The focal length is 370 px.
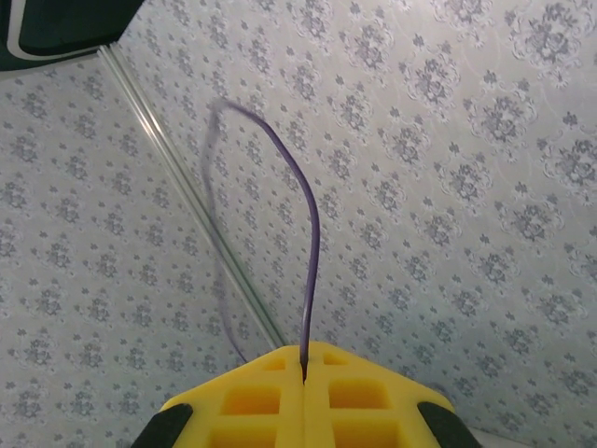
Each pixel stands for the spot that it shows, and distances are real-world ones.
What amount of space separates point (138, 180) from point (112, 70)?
23.6cm

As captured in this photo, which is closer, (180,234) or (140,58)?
(140,58)

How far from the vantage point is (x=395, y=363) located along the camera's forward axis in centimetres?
73.9

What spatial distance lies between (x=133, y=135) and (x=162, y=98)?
0.11m

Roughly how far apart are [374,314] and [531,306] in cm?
27.9

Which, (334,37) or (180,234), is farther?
(180,234)

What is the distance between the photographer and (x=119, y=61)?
0.77m

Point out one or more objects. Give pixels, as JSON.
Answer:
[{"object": "thin cable", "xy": [315, 243]}]

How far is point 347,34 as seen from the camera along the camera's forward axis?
44.6 centimetres

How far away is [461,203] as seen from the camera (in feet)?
1.54

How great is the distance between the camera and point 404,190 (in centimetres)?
51.3

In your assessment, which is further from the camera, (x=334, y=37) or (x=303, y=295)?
(x=303, y=295)

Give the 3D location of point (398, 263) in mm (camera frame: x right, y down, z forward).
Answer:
(161, 64, 592)

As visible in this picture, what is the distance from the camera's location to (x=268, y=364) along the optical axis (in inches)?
3.13

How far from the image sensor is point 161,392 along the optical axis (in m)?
0.78

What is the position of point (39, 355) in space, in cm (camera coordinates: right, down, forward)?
(-46.6, 23.4, 64.6)

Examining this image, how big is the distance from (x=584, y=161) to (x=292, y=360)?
1.355 ft

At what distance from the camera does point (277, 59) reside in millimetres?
529
